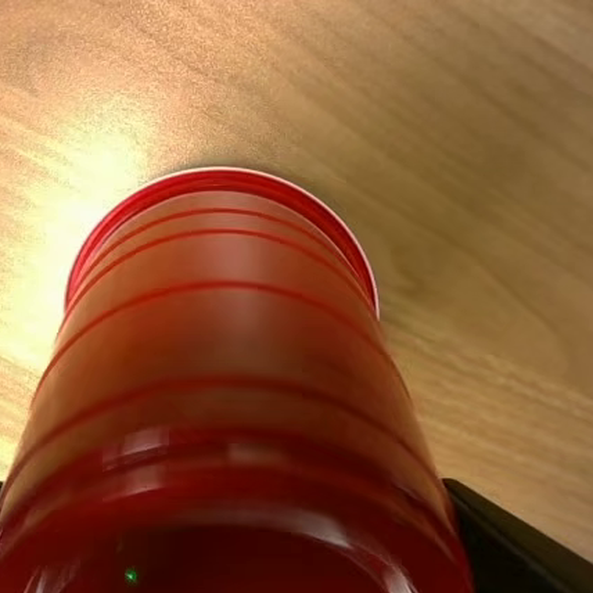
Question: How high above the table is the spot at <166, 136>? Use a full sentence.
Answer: Relative to the table, the height of the spot at <166, 136> is 0 mm.

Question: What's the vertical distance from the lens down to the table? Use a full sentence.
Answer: The camera is 166 mm above the table.

